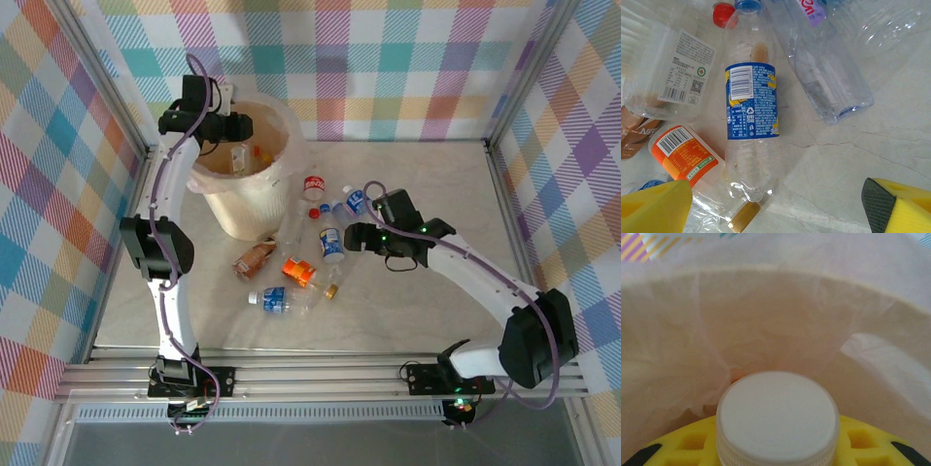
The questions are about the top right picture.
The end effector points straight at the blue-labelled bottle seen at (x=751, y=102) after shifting two centimetres to the left and zero centimetres up.
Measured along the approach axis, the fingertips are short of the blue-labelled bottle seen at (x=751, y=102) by eleven centimetres.
